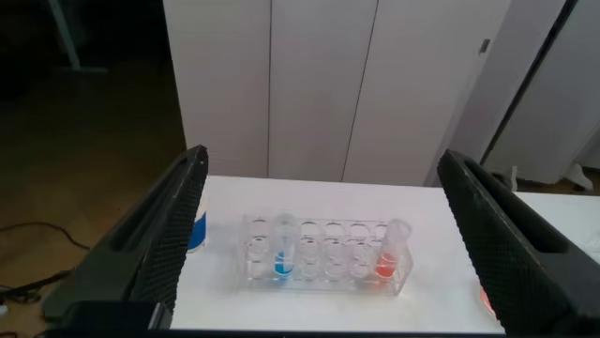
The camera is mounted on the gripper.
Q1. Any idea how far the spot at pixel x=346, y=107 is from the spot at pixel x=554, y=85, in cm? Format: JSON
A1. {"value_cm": 104.9}

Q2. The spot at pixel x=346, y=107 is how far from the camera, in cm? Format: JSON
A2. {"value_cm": 130.8}

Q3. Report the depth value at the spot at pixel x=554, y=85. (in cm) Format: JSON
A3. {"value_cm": 144.7}

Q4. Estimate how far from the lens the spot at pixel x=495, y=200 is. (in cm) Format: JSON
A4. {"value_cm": 9.2}

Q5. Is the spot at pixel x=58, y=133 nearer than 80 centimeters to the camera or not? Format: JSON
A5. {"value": false}

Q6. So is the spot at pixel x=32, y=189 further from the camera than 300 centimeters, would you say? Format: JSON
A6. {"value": false}

